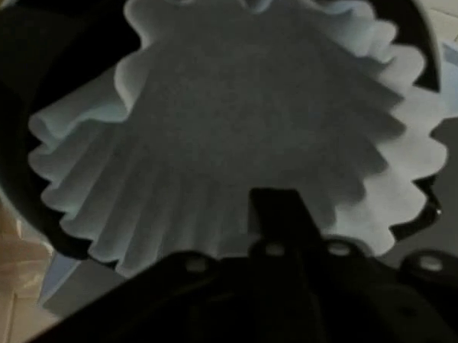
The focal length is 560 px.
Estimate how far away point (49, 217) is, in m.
0.202
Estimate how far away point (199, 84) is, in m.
0.200
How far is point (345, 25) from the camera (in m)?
0.151
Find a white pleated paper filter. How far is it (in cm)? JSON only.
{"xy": [263, 96], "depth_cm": 20.2}
